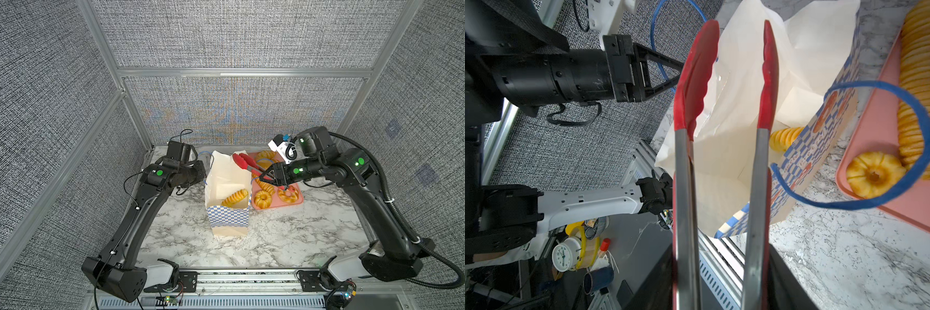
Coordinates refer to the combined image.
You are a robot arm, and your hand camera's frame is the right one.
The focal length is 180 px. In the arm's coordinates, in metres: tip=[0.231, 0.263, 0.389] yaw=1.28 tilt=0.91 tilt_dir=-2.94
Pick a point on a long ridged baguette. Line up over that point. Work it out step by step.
Long ridged baguette: at (922, 89)
Going straight down, the gripper lands at: (719, 254)
Error right in the picture ≈ 0.216 m
Error up in the picture ≈ 0.207 m
Picture right, in the arm's axes = (cos(yaw), sin(yaw)) = (cos(1.28), sin(1.28)) = (0.287, 0.958)
Picture up, in the arm's axes = (-sin(yaw), cos(yaw)) = (-0.958, 0.287)
Move = error right * picture right + error up * picture up = 0.216 * (0.287, 0.958) + 0.207 * (-0.958, 0.287) = (-0.136, 0.266) m
New position = tip + move = (0.231, 0.263) + (-0.136, 0.266) = (0.095, 0.529) m
Length of the move = sqrt((-0.136)^2 + 0.266^2) = 0.299 m
Lined up before the move (within 0.02 m)? 0.299 >= 0.02, so no
